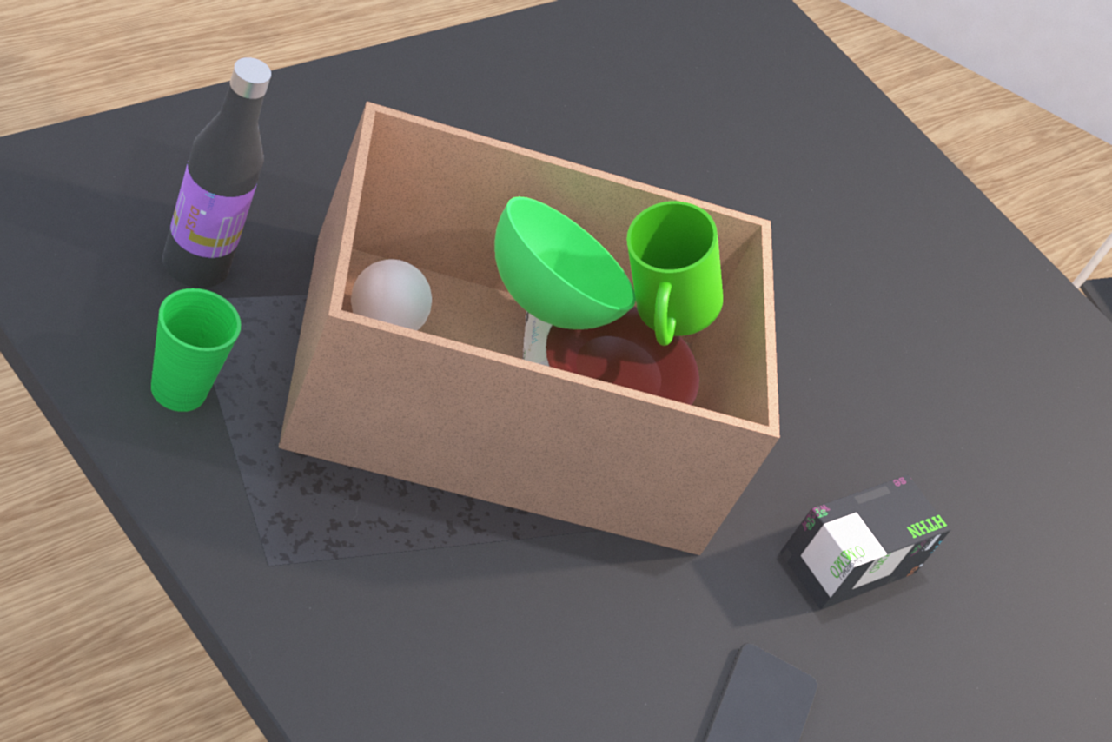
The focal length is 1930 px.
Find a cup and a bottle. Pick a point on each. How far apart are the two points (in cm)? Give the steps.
Cup: at (187, 364), depth ≈ 155.0 cm
Bottle: at (219, 183), depth ≈ 160.8 cm
Gap in the image plane ≈ 15.1 cm
Depth gap = 160.8 − 155.0 = 5.8 cm
Straight-line distance = √(gap in the image plane² + depth gap²) = √(15.1² + 5.8²) = 16.2 cm
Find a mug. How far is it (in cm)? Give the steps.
Position in the image: (671, 248)
Opposite edges: (666, 201), (686, 334)
Size in the image = √((686 − 666)² + (334 − 201)²) = 134 px
Actual size ≈ 11.6 cm
Depth = focal length × actual size / size in the image = 1930 × 11.6 / 134 = 167.1 cm
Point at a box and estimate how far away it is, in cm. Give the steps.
Position in the image: (863, 541)
Opposite edges: (792, 568), (936, 512)
Size in the image = √((936 − 792)² + (568 − 512)²) = 155 px
Actual size ≈ 14.0 cm
Depth = focal length × actual size / size in the image = 1930 × 14.0 / 155 = 174.3 cm
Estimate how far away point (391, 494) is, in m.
1.623
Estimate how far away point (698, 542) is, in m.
1.682
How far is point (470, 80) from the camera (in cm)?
201.3
